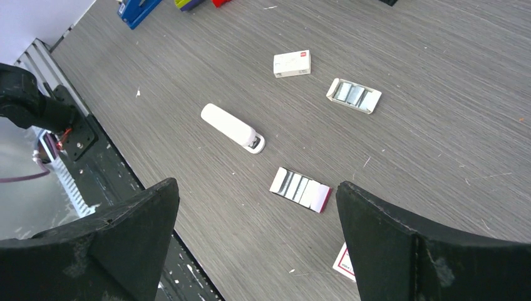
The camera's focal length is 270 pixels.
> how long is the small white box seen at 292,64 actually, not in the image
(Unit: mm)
About 55 mm.
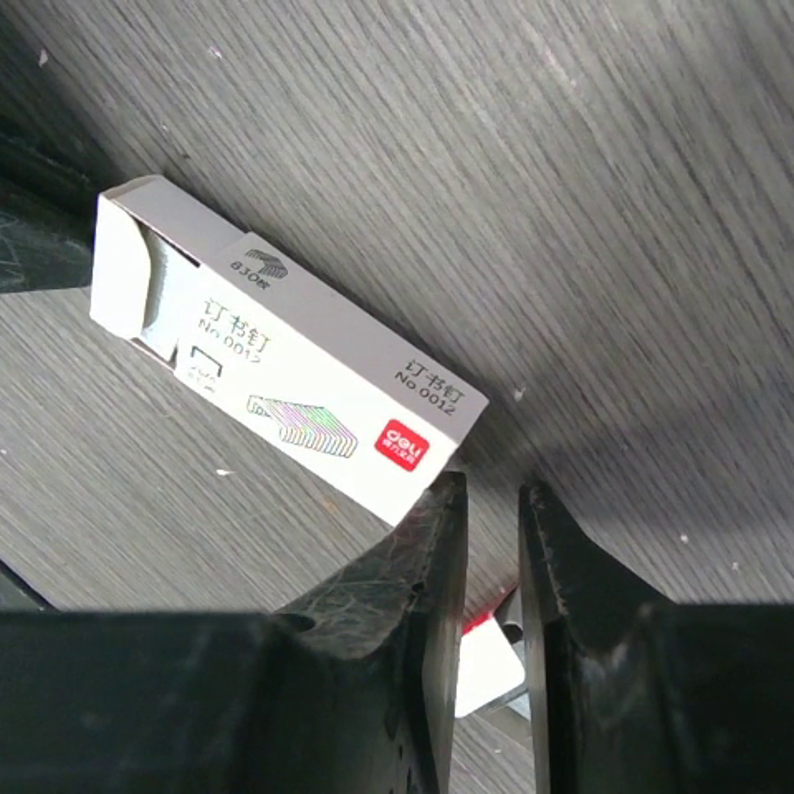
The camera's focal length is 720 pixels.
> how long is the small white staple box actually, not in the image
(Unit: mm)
About 74 mm.
